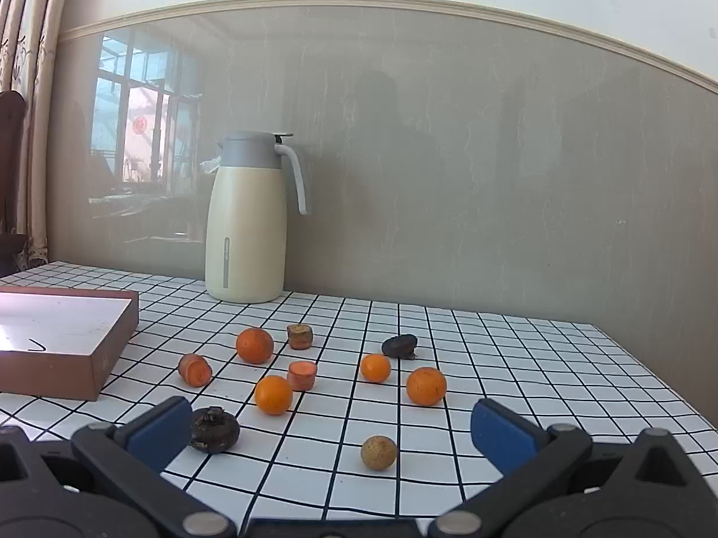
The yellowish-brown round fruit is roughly 1.0 inches across.
